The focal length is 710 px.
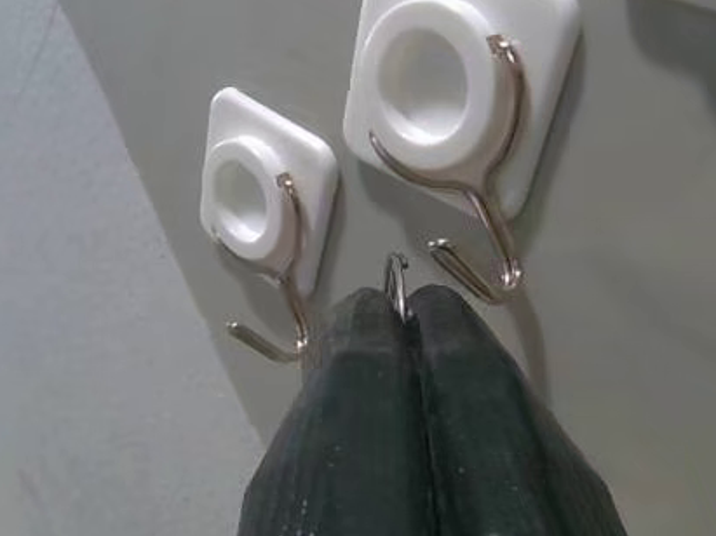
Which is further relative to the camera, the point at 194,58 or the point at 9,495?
the point at 9,495

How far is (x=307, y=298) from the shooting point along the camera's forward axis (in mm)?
176

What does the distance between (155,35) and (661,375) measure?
0.152 m

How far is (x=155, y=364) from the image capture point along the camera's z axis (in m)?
0.250

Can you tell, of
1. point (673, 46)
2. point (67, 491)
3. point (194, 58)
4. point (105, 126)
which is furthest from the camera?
point (67, 491)

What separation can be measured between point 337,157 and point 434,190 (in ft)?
0.090

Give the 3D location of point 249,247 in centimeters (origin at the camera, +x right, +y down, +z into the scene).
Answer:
(-2.6, -0.5, 16.9)

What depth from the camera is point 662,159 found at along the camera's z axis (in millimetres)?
106

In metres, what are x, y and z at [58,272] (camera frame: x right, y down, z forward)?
(-0.121, 0.002, 0.286)

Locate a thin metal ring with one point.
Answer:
(398,284)

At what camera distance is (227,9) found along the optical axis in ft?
0.553

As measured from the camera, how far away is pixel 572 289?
122 mm

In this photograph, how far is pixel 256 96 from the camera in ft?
0.553

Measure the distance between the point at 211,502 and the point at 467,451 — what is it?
20.6cm

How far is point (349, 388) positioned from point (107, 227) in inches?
7.76

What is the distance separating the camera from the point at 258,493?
63 mm

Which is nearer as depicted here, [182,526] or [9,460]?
[182,526]

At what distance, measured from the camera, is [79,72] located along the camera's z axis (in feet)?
0.752
